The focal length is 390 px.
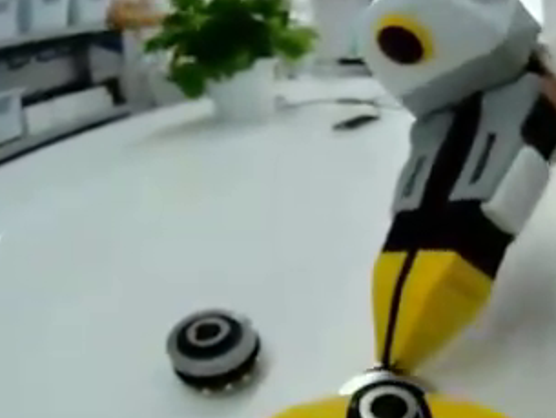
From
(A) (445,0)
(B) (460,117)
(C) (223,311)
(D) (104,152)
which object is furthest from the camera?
(D) (104,152)

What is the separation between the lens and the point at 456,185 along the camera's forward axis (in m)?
0.144

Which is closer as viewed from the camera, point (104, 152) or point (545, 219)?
point (545, 219)

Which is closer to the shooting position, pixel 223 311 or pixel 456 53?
pixel 456 53

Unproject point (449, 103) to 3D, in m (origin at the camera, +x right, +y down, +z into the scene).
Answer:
(0.080, -0.052, 0.167)

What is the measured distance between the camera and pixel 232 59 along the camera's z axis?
71.8 cm

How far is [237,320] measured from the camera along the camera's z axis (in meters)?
0.176

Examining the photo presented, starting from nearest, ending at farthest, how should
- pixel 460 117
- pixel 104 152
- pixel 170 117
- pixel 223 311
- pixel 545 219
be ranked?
pixel 460 117 < pixel 223 311 < pixel 545 219 < pixel 104 152 < pixel 170 117

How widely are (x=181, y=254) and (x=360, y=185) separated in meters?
0.189

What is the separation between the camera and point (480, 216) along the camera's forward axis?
0.126 m

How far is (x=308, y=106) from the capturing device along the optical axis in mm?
919

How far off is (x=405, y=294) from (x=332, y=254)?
0.117m

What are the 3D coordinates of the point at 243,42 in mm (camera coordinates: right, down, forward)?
(-81, -318, 708)

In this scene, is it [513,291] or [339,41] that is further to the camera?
[339,41]

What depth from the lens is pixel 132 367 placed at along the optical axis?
0.581ft

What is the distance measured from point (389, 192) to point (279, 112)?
57.2cm

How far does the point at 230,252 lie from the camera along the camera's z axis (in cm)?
27.7

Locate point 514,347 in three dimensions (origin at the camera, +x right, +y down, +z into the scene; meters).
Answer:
(0.109, 0.067, 0.150)

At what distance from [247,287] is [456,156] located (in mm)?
143

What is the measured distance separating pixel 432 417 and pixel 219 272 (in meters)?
0.184

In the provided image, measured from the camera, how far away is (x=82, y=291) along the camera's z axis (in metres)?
0.250

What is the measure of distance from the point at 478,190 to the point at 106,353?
200 mm

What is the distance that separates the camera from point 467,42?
0.428ft
